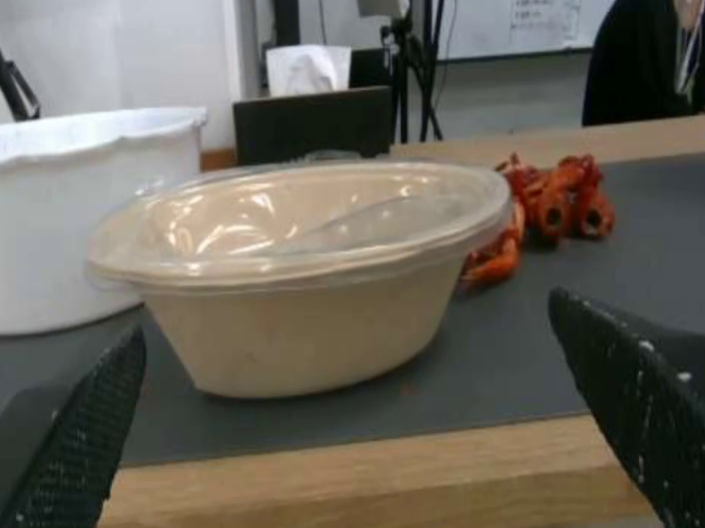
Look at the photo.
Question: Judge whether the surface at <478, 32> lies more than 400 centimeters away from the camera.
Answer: no

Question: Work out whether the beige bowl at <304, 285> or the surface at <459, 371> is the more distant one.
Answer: the surface at <459, 371>

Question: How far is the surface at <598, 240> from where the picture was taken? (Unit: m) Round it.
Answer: approx. 0.40 meters

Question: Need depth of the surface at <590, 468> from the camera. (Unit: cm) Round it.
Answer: approx. 19 centimeters

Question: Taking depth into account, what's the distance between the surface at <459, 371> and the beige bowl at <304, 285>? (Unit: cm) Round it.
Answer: approx. 11 centimeters

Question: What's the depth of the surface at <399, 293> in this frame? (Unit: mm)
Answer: approx. 206 millimeters

